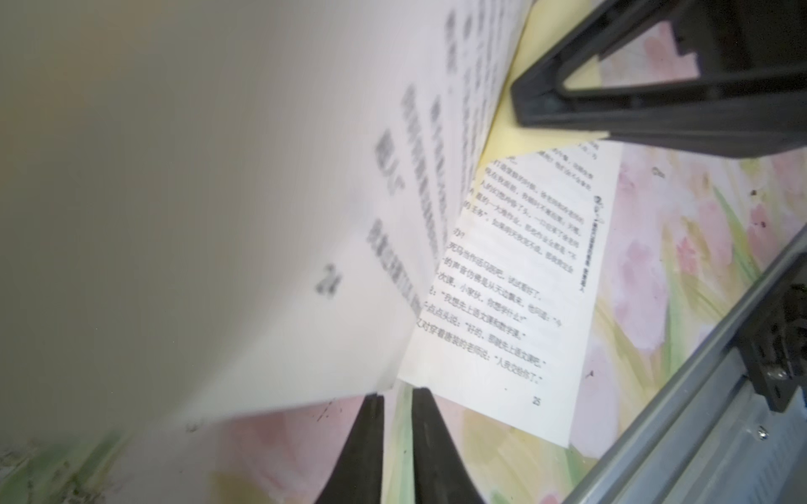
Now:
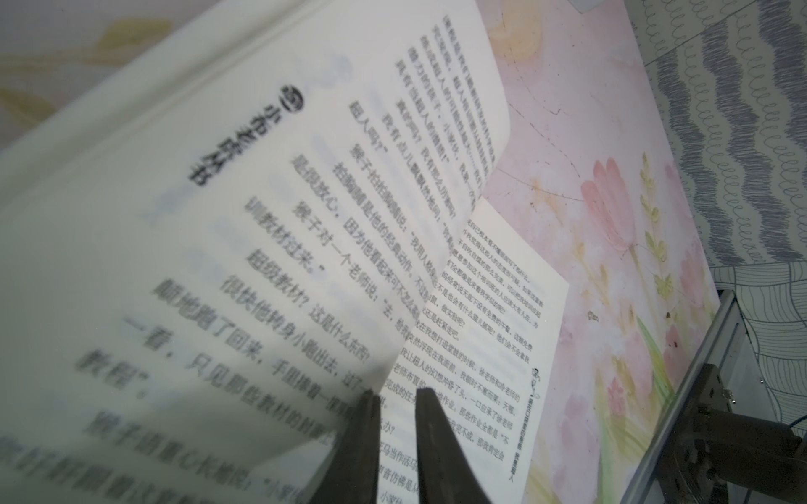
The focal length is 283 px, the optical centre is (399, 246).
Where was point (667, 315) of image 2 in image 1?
[753, 193]
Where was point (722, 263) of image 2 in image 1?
out of view
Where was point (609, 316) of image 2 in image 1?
[678, 178]
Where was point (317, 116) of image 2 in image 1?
out of view
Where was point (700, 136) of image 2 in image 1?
out of view
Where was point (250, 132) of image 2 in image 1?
out of view
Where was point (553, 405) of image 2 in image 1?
[614, 243]
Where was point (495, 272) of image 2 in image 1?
hidden
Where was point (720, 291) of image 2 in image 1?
out of view
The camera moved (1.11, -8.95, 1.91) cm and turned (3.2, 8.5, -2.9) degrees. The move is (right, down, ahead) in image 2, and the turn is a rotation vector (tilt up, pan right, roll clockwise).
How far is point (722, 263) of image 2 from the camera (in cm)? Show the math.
In image 1: out of view, so can't triangulate
Estimated depth ~ 45.3 cm
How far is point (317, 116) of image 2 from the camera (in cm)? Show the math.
In image 1: out of view, so can't triangulate
Estimated depth ~ 6.9 cm
